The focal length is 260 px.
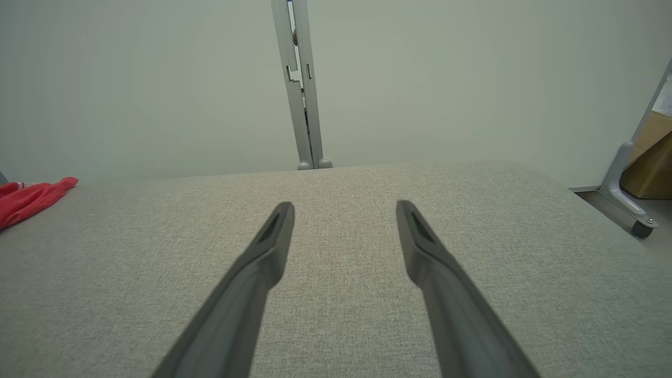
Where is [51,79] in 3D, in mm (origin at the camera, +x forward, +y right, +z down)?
(561, -659, -250)

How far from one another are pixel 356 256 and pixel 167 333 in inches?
6.44

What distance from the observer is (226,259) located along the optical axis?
0.817ft

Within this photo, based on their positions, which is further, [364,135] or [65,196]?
[364,135]

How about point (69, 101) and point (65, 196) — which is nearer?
point (65, 196)

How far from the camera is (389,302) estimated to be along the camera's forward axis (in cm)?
20.6

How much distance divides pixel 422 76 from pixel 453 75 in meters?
0.063

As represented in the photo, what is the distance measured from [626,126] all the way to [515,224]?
540mm

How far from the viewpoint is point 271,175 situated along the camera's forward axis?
40.7cm

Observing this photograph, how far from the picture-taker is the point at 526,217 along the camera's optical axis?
0.287 m

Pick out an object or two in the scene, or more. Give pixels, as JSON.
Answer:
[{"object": "cardboard box", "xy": [654, 167]}, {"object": "garment", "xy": [31, 197]}]

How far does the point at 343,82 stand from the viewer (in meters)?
0.572

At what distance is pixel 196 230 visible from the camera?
29.0 cm

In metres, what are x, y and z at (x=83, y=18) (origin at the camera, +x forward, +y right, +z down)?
(0.507, -0.527, -0.353)

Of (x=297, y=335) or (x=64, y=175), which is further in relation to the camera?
(x=64, y=175)

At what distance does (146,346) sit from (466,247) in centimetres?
28.2

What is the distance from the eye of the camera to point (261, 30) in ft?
1.769

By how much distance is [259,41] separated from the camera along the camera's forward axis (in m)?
0.549
